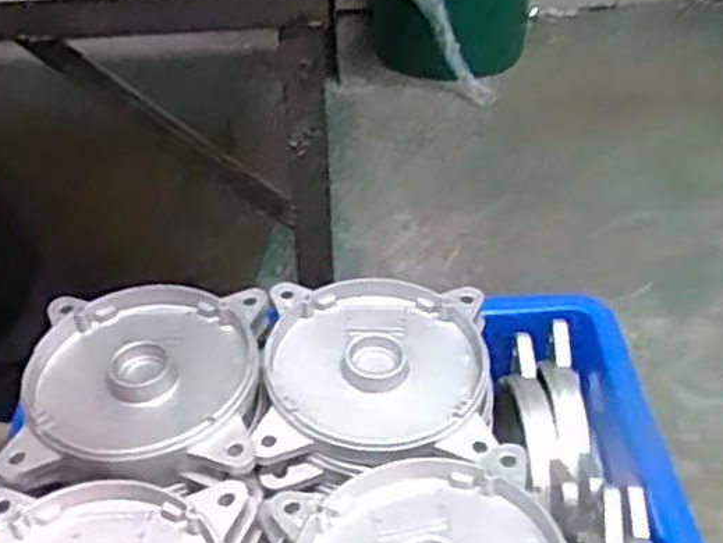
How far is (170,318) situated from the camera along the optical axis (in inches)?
23.44

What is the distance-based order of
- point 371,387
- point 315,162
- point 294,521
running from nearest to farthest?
point 294,521 < point 371,387 < point 315,162

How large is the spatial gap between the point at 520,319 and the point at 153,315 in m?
0.264

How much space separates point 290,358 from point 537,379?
0.172 metres

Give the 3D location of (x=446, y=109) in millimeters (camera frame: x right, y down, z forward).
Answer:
(146, -279, 1527)

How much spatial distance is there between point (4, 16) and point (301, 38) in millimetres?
242

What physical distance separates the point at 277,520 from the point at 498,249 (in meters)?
0.744

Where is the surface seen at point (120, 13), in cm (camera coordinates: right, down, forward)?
(-19.7, -21.1, 72.2)

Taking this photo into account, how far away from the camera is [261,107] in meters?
0.789

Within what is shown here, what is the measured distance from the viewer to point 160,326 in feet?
1.937

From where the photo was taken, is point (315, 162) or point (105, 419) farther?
point (315, 162)

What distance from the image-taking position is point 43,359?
0.556 meters

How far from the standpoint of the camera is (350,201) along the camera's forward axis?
4.055ft

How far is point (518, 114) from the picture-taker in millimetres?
1540

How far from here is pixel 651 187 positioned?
1335 mm

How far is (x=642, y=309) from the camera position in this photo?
108.8cm

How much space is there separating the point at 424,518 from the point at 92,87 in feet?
1.666

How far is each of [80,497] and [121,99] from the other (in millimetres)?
416

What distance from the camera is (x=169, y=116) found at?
2.602ft

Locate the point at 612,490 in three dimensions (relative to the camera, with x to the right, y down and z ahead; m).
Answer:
(0.145, 0.127, 0.514)

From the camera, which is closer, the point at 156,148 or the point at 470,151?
the point at 156,148

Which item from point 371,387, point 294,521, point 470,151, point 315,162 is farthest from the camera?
point 470,151

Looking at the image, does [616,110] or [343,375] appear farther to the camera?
[616,110]
